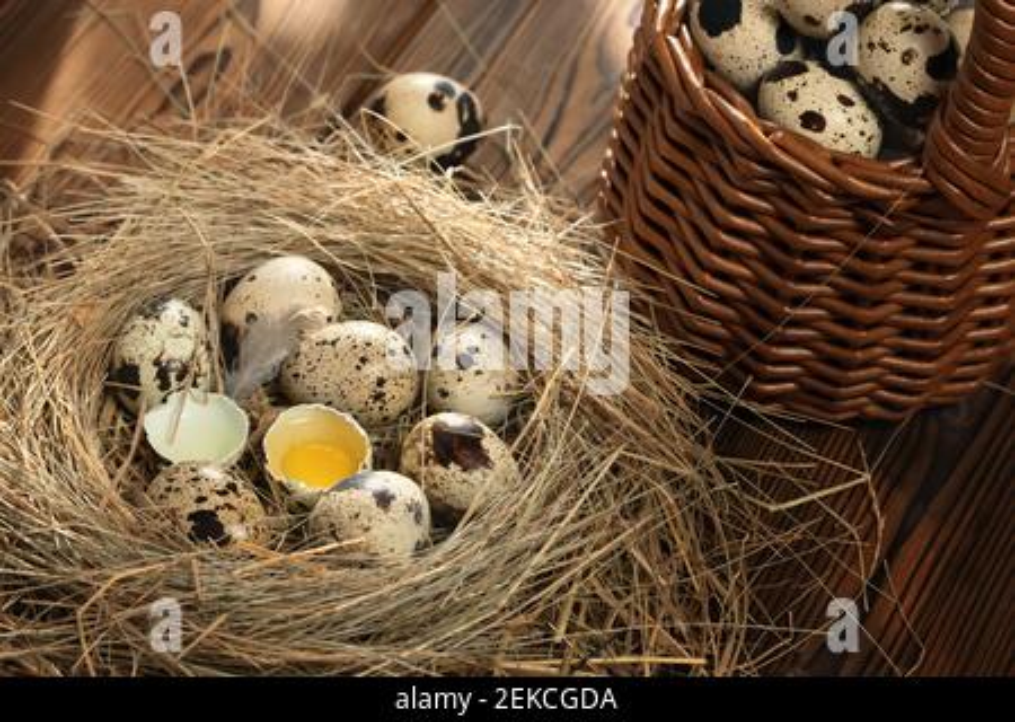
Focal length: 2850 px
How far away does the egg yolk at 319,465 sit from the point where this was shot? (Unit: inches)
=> 26.8 inches
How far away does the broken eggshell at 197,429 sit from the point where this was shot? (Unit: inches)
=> 26.9 inches
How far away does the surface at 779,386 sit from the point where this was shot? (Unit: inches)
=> 27.7 inches
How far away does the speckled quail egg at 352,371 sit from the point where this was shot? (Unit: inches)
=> 26.9 inches
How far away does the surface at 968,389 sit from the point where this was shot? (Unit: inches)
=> 28.2 inches
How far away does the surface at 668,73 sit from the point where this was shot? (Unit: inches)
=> 26.4 inches
